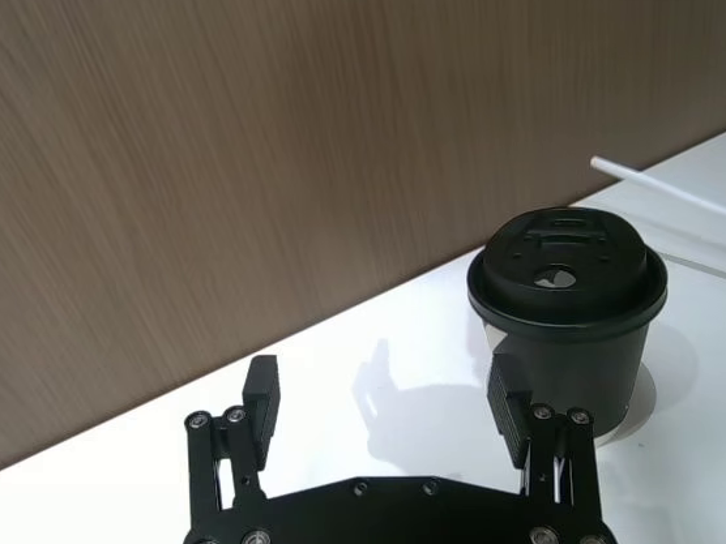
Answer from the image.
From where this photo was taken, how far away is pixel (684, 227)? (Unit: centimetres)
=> 41.8 centimetres
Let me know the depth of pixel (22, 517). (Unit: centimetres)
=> 30.7 centimetres
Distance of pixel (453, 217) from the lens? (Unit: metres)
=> 0.441 metres
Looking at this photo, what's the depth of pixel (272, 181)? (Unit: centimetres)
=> 35.8 centimetres
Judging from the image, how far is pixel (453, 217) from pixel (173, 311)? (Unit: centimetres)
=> 23.8 centimetres
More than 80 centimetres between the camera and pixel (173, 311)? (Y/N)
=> N
